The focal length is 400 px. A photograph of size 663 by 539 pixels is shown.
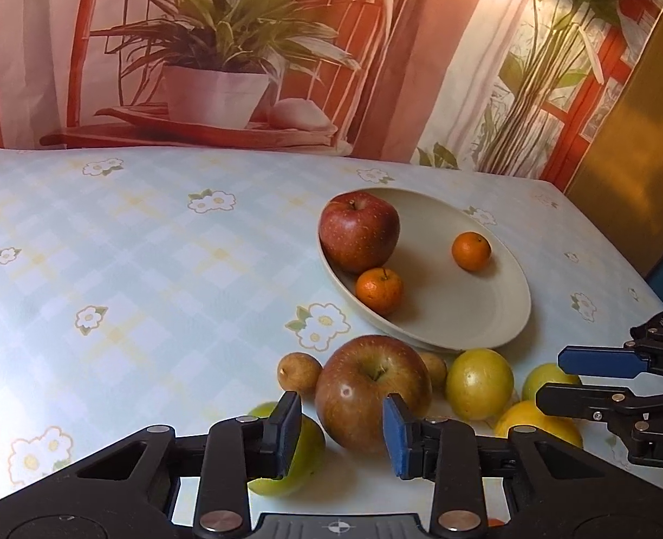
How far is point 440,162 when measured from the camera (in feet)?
2.21

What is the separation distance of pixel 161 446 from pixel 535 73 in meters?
0.71

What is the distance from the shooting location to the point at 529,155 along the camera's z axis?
679 mm

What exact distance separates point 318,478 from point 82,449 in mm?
135

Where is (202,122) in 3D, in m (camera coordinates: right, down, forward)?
(-0.173, -0.202, 0.508)

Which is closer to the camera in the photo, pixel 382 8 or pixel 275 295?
pixel 275 295

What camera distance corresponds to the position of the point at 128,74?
1.420ft

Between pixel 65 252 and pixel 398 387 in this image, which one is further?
pixel 65 252

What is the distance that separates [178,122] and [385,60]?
0.29 meters

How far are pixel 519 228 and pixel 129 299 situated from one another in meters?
0.44

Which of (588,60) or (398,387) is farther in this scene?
(588,60)

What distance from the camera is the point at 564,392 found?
182 mm

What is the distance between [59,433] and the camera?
0.18 m

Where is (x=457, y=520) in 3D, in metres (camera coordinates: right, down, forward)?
(0.021, 0.042, 0.057)

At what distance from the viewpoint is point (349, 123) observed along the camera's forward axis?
1.871ft

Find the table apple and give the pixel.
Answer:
(374,392)

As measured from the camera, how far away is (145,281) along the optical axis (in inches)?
10.81

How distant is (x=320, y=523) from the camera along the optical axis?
0.06m
